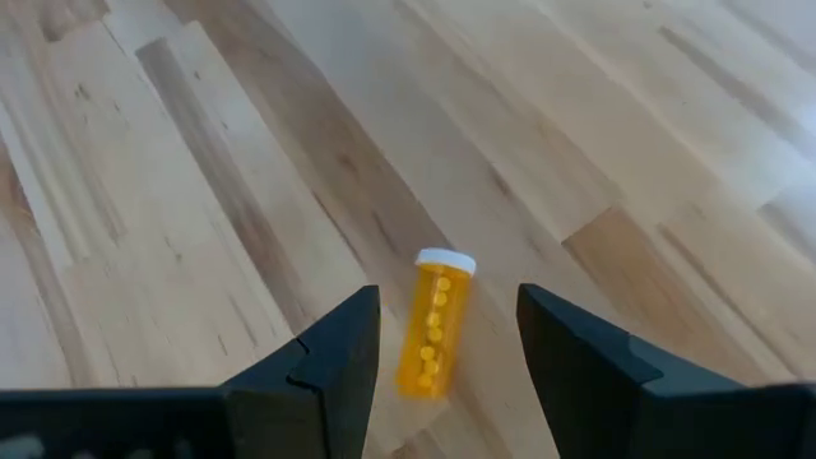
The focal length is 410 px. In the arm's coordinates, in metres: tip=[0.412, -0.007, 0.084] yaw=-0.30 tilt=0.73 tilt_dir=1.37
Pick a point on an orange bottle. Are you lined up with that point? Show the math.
Orange bottle: pixel (435, 323)
Spot straight below the gripper: (456, 336)
Offset right in the picture: about -0.009 m
Offset up in the picture: about 0.006 m
Picture right, in the arm's axes = (cos(yaw), sin(yaw)) = (cos(-0.30), sin(-0.30)) = (0.955, -0.296)
Picture up, in the arm's axes = (-sin(yaw), cos(yaw)) = (0.296, 0.955)
Move = offset right * picture right + offset up * picture up = -0.009 * (0.955, -0.296) + 0.006 * (0.296, 0.955) = (-0.007, 0.008) m
Goal = tip + move = (0.412, -0.007) + (-0.007, 0.008) = (0.405, 0.001) m
Length of the move = sqrt((-0.007)^2 + 0.008^2) = 0.011 m
Lined up (within 0.02 m)? 0.011 < 0.02, so yes
